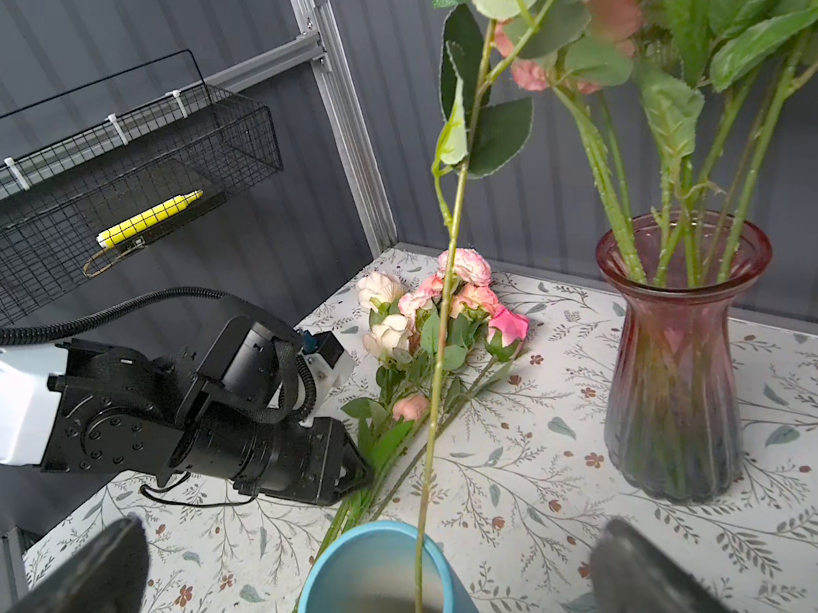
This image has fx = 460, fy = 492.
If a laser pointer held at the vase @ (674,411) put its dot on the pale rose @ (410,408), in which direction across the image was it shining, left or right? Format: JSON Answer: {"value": "left"}
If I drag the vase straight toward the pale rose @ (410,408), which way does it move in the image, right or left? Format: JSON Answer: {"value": "left"}
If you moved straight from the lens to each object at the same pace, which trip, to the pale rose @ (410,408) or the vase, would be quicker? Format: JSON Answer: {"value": "the vase"}
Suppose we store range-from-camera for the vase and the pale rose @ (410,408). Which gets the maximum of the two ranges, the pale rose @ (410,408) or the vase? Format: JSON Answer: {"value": "the pale rose"}
